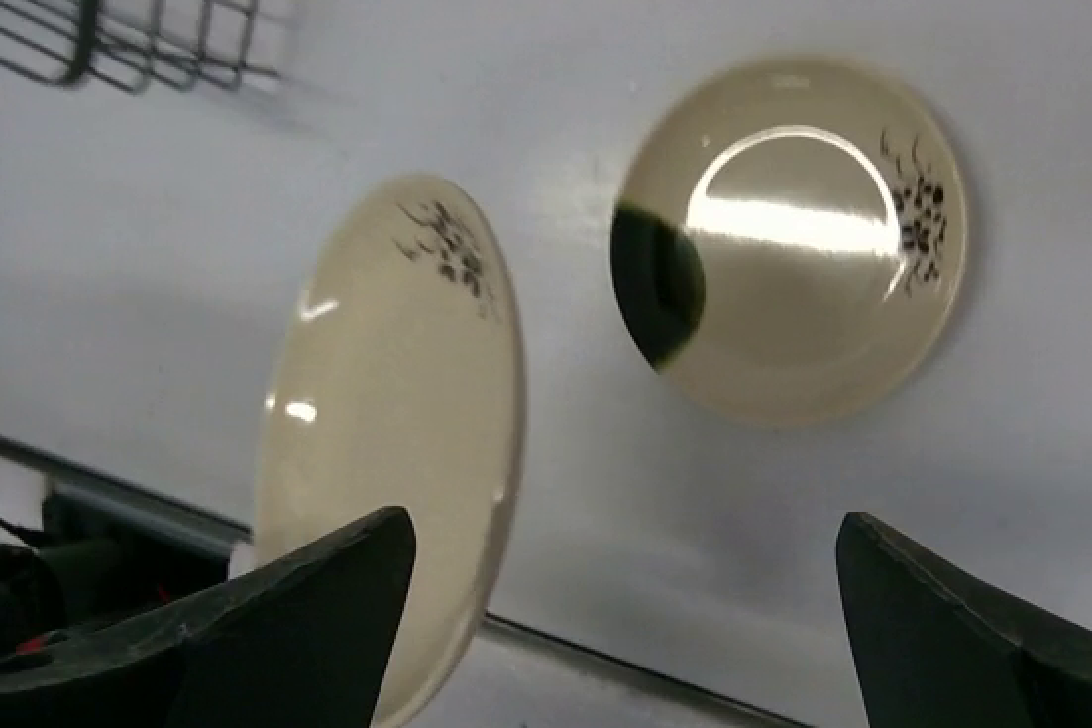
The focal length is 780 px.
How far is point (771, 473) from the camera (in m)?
0.36
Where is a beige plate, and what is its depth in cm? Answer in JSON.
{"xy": [789, 225], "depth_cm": 33.4}
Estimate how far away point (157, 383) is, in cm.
52.8
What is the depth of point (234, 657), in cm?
8.7
